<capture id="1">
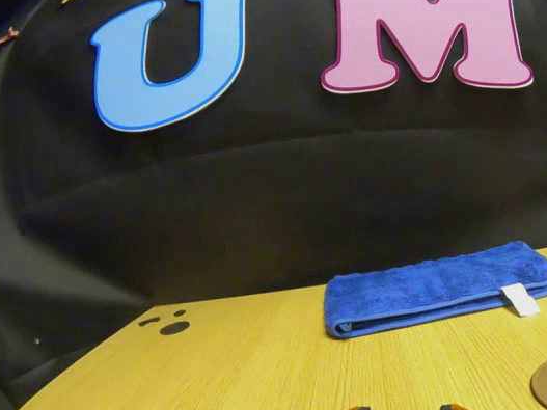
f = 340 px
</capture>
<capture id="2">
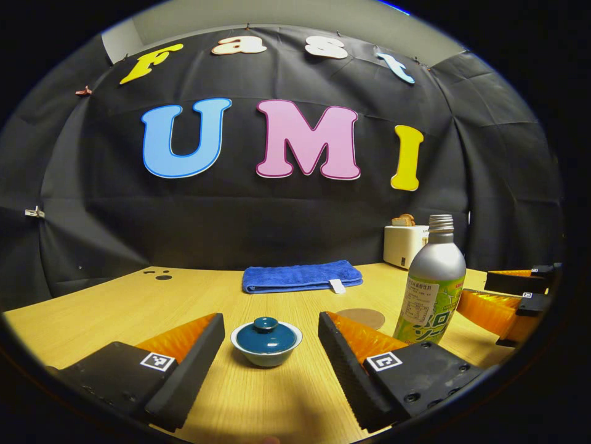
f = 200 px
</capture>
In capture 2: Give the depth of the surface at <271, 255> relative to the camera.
680 mm
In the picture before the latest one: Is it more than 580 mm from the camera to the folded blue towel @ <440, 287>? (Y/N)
N
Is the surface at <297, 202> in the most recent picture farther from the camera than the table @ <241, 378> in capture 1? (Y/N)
Y
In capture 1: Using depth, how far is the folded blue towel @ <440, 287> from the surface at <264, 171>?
342 mm
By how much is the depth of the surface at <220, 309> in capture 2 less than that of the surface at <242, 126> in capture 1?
182 mm
